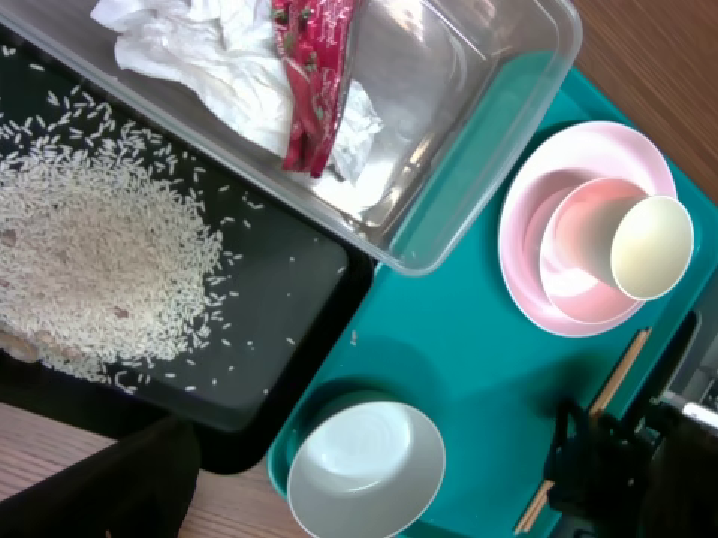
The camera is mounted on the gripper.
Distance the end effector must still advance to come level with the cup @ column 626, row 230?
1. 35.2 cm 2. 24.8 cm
2
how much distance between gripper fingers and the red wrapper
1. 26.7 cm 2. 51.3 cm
1
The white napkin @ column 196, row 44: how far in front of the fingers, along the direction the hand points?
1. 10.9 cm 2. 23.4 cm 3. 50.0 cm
2
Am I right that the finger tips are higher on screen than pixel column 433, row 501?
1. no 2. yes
2
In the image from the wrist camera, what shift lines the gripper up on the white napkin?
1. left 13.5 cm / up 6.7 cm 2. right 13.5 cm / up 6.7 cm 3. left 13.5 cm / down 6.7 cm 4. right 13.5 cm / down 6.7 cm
1
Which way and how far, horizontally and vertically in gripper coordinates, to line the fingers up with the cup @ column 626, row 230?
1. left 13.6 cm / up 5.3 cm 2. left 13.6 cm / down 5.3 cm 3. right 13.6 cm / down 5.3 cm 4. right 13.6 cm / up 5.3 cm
3
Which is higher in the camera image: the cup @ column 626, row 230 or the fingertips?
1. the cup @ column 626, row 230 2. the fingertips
1
